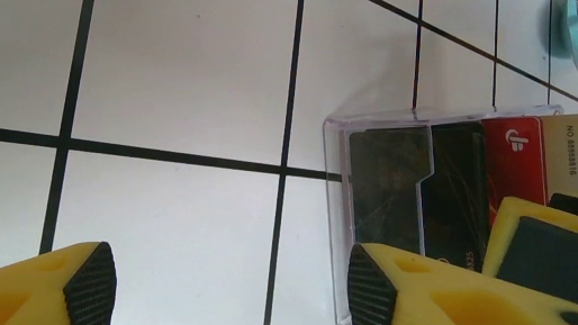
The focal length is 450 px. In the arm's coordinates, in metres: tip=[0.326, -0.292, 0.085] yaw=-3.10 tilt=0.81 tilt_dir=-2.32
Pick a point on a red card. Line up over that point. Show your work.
Red card: pixel (515, 149)
Where the gripper would land: (98, 212)
Gap right in the picture: about 0.180 m
Gap up in the picture: about 0.021 m
Picture right, in the arm's axes = (cos(yaw), sin(yaw)) = (cos(-3.10), sin(-3.10)) = (-0.999, -0.042)
Picture up, in the arm's axes = (-sin(yaw), cos(yaw)) = (0.042, -0.999)
Move = gap right * picture right + gap up * picture up = 0.180 * (-0.999, -0.042) + 0.021 * (0.042, -0.999) = (-0.179, -0.029) m
Target = tip + move = (0.326, -0.292) + (-0.179, -0.029) = (0.147, -0.321) m
Distance to move = sqrt((-0.179)^2 + (-0.029)^2) = 0.181 m
Lined up before moving (within 0.02 m)? 0.181 >= 0.02, so no
